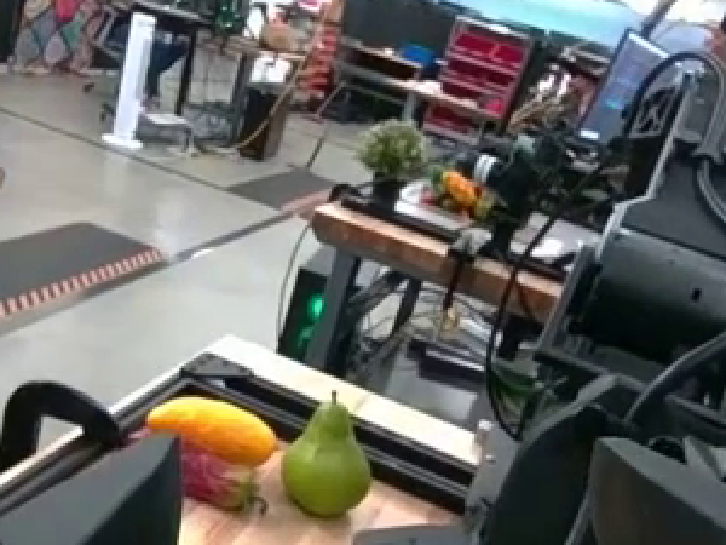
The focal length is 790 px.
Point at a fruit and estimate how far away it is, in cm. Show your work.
Position in the image: (330, 478)
Edges: (307, 424), (341, 515)
Span in the image = sqrt((341 - 307)^2 + (515 - 424)^2) = 97 px
True span ≈ 8.3 cm
Depth = focal length * true span / span in the image = 790 * 8.3 / 97 = 67.6 cm
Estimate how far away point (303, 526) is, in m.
0.656
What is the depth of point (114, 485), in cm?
8.6
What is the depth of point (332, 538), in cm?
64.9
